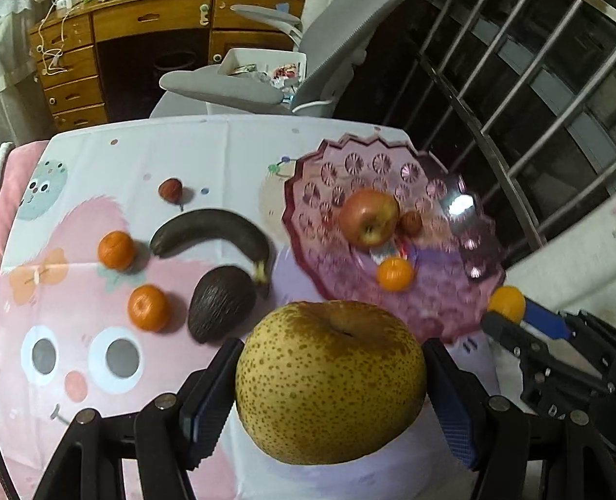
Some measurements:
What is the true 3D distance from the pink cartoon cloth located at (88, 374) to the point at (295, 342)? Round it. About 28 cm
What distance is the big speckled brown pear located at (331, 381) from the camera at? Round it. About 8 cm
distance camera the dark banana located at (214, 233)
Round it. About 31 cm
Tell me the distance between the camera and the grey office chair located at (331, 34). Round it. About 53 cm
